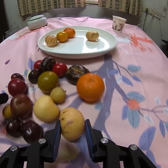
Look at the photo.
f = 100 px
So how far away from us is the green-brown plum @ (47, 81) in this picture?
A. 26 centimetres
B. 16 centimetres
B

Report the depth value at the small yellow-green fruit @ (57, 95).
A. 45 centimetres
B. 22 centimetres
C. 15 centimetres
D. 32 centimetres
C

Camera distance of the yellow speckled fruit @ (72, 123)?
A. 7 centimetres
B. 10 centimetres
B

How much does the yellow speckled fruit @ (72, 123) measure along its longest side?
A. 4 centimetres
B. 6 centimetres
A

how wide would u say the green-brown plum @ (47, 81) is
A. 2 centimetres
B. 4 centimetres
C. 1 centimetre
B

